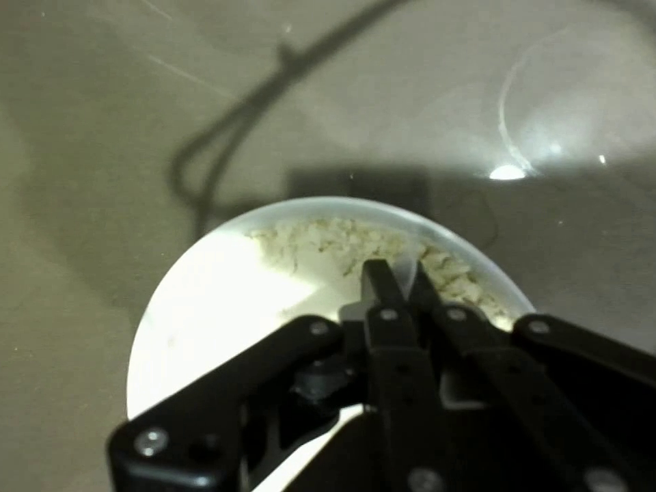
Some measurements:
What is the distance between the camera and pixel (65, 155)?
~11.1 inches

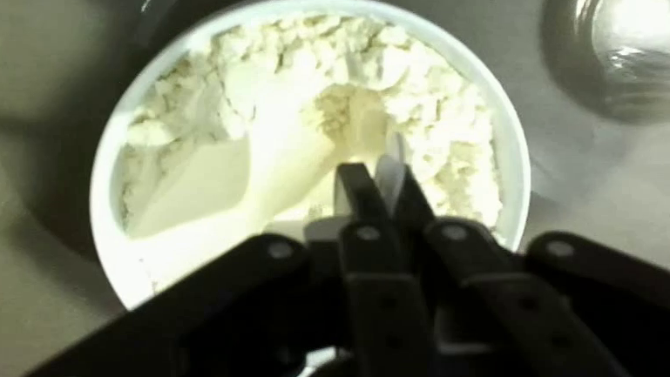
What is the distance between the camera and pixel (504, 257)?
~5.0 inches

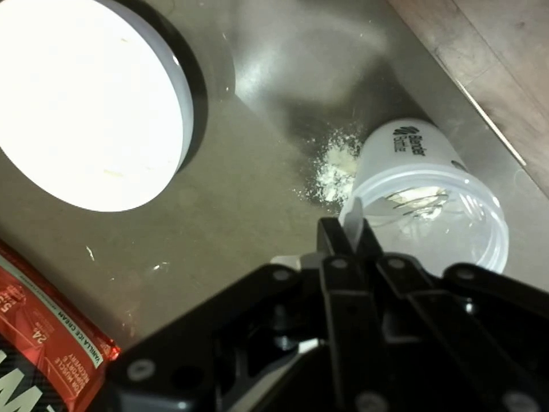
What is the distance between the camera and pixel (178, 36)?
~13.1 inches

